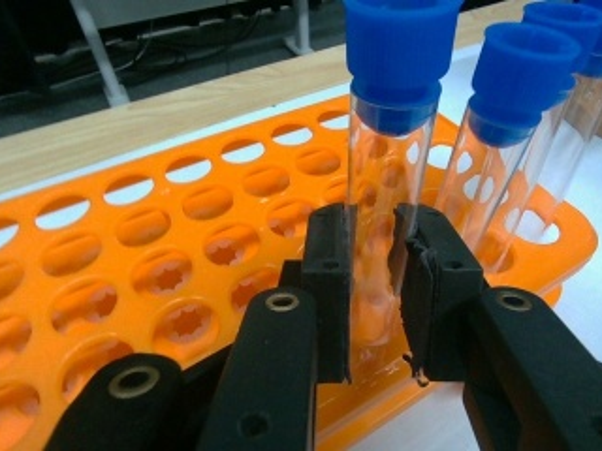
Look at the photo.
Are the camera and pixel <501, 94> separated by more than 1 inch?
Yep.
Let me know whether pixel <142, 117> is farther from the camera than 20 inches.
Nope.
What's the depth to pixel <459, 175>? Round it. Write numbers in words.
Four inches.
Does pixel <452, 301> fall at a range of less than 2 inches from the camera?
Nope.
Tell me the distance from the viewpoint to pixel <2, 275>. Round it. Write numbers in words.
Five inches.
